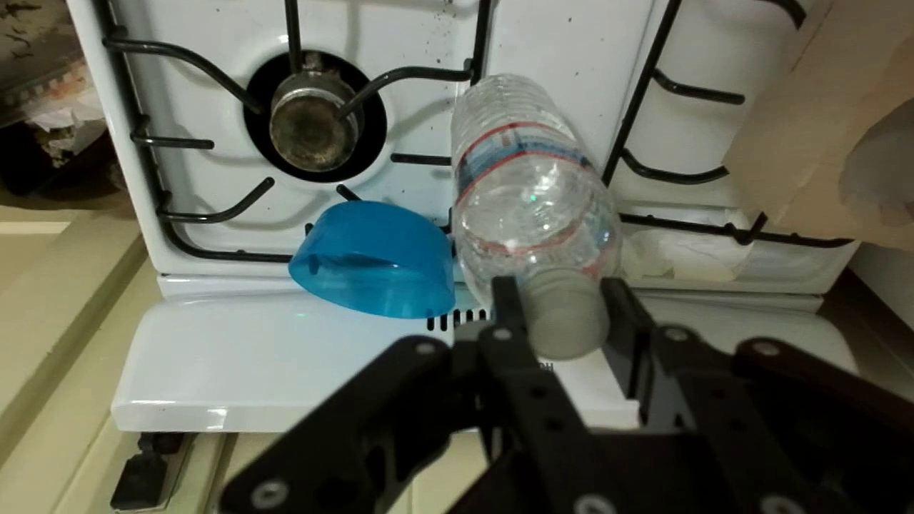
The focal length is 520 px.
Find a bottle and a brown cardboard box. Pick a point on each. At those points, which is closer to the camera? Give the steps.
Bottle: pixel (538, 233), depth ≈ 17.8 cm
Brown cardboard box: pixel (820, 155), depth ≈ 26.0 cm
Depths: 17.8 < 26.0
Answer: bottle
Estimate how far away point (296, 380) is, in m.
0.393
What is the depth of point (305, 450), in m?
0.088
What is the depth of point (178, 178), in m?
0.393
